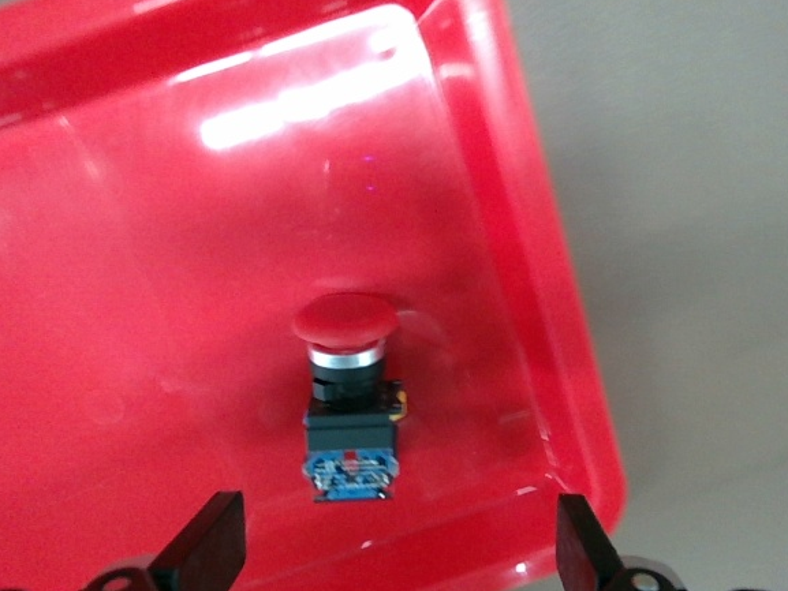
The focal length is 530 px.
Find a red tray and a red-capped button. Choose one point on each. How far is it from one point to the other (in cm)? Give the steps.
Red tray: pixel (232, 148), depth ~ 19.5 cm
Red-capped button: pixel (342, 322), depth ~ 20.2 cm
Offset in the image plane ~ 7.6 cm
Depth offset = 20.2 - 19.5 = 0.7 cm
Straight-line distance = sqrt(offset in the image plane**2 + depth offset**2) = sqrt(7.6**2 + 0.7**2) = 7.6 cm
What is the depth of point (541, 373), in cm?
22.4
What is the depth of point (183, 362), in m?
0.217
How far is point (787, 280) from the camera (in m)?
0.235
